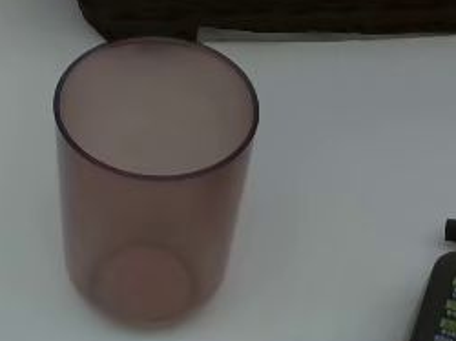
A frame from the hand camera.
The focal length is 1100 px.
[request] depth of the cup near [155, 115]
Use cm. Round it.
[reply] I'd estimate 41cm.
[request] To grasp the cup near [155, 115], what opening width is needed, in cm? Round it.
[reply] Roughly 6cm.
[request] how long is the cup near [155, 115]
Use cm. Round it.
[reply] around 11cm
